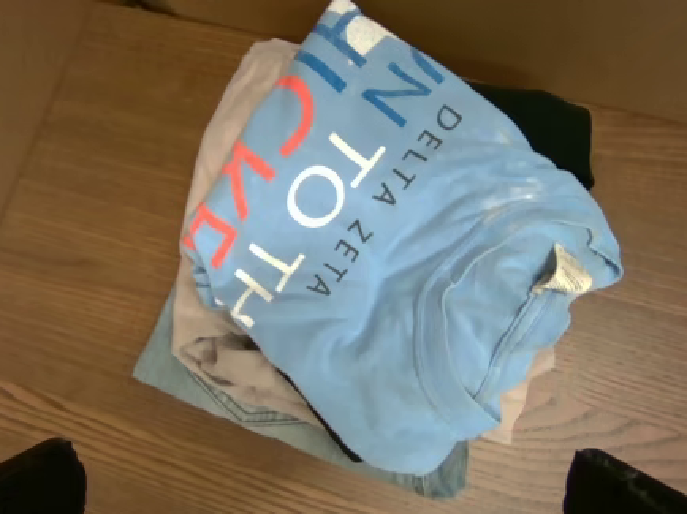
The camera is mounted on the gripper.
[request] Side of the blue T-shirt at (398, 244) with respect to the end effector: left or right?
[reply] right
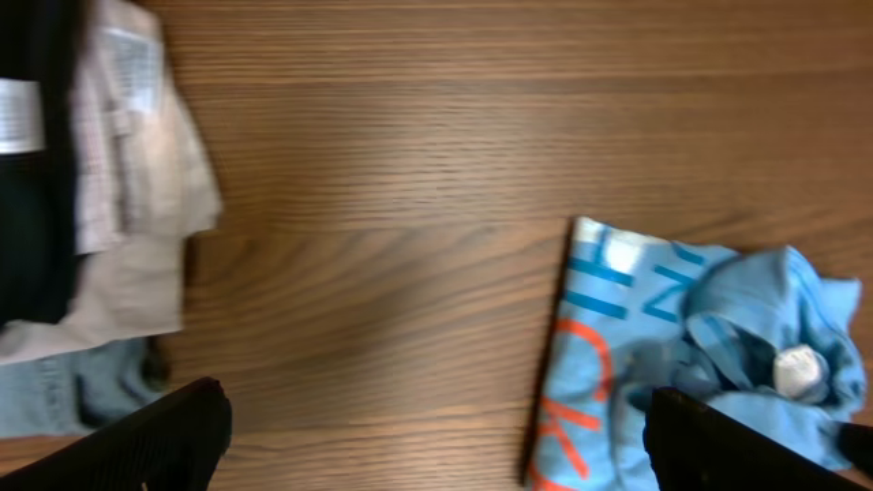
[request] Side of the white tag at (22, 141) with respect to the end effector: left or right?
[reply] left
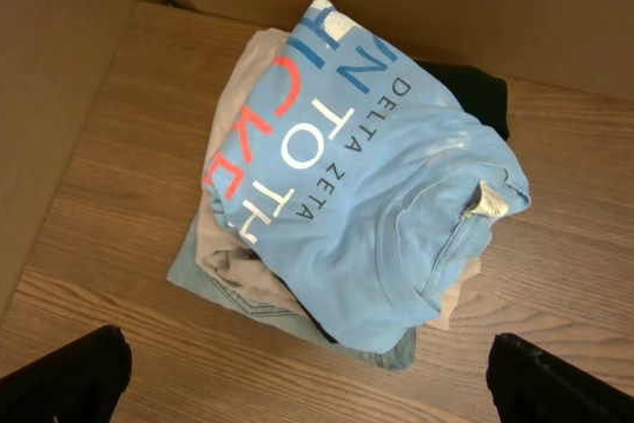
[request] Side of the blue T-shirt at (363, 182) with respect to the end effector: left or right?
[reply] right
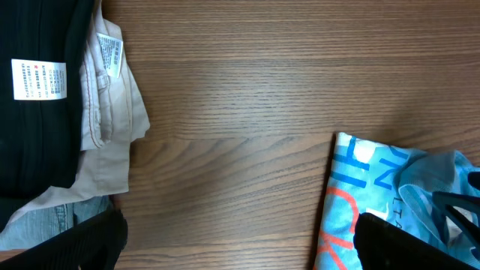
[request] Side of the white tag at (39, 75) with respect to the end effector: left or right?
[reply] left
